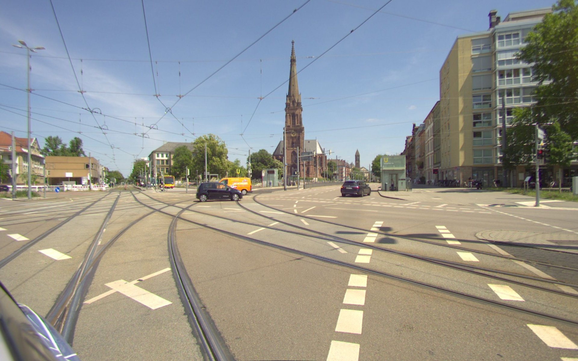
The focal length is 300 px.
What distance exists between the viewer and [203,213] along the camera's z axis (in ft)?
45.3

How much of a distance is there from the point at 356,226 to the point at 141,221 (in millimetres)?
7666

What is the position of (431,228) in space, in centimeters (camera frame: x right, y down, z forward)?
(416, 134, 848)

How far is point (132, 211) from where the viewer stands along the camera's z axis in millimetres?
15167

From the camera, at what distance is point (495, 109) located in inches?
1707

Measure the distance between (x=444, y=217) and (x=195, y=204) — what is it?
47.1ft

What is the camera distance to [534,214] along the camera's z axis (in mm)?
11621

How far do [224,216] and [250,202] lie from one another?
7.49 m

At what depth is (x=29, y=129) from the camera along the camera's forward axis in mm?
28686

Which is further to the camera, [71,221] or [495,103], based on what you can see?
[495,103]

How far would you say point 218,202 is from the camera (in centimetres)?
2012

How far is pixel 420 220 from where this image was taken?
9.90 m

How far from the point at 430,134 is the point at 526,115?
38.4 meters

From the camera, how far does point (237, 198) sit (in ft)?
83.8

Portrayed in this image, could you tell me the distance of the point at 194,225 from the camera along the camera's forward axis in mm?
9991

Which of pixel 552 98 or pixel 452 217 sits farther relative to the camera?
pixel 552 98

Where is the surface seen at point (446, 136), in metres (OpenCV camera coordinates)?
(29.44, -7.61, 54.64)

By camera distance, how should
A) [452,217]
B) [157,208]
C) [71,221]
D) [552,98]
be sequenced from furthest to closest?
1. [552,98]
2. [157,208]
3. [71,221]
4. [452,217]

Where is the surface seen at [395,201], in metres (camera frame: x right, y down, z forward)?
(7.32, 1.39, 19.82)

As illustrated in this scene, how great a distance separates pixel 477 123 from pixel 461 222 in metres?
44.1

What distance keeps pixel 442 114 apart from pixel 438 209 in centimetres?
5303

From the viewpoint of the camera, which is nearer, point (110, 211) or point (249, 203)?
point (110, 211)

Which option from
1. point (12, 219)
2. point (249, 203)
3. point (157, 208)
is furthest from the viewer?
point (249, 203)
